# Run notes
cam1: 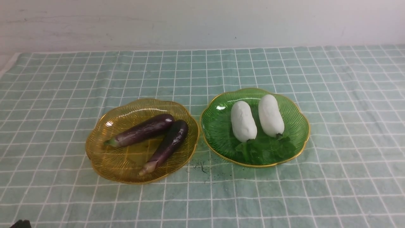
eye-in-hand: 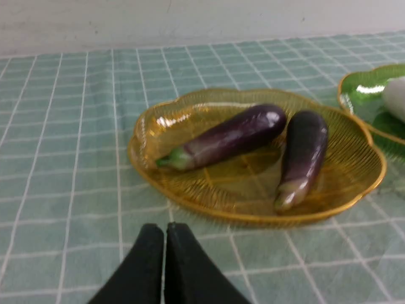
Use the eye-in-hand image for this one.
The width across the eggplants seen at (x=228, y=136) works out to 39 mm.
